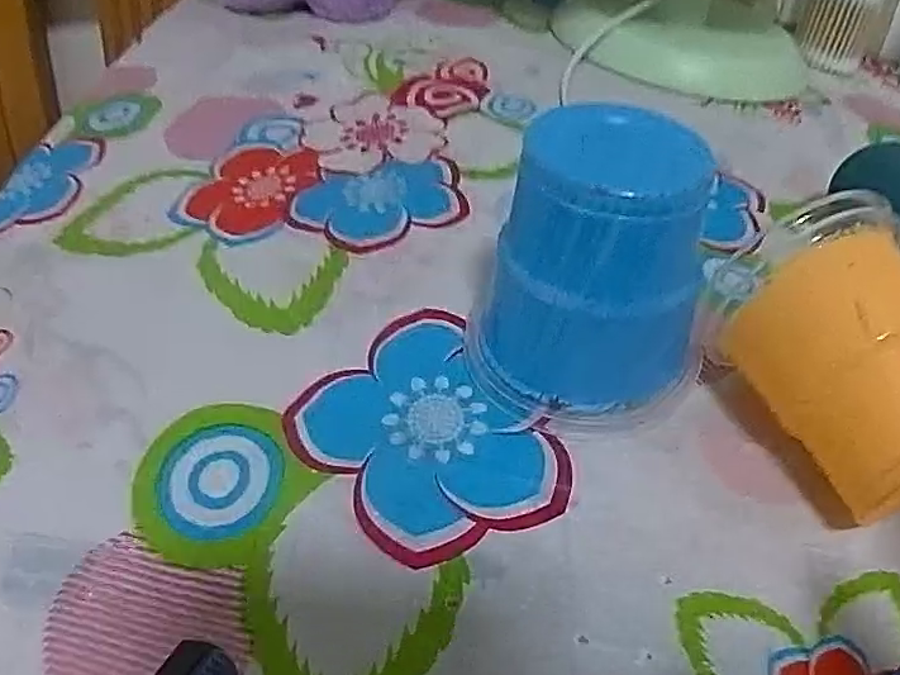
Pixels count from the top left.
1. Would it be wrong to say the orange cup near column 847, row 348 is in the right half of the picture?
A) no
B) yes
A
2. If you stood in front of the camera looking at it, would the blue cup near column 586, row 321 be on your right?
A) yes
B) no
B
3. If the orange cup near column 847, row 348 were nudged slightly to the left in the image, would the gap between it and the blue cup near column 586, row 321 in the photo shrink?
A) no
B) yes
B
